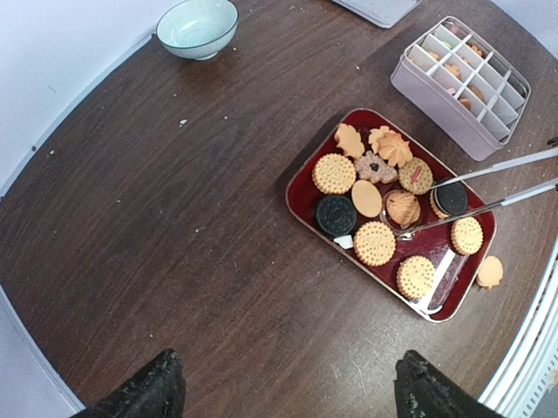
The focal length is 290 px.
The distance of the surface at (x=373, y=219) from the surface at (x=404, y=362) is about 245 millimetres.
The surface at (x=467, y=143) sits 337 millimetres from the camera.
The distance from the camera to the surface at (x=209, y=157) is 334 millimetres.
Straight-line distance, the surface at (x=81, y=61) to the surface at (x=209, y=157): 276 millimetres.
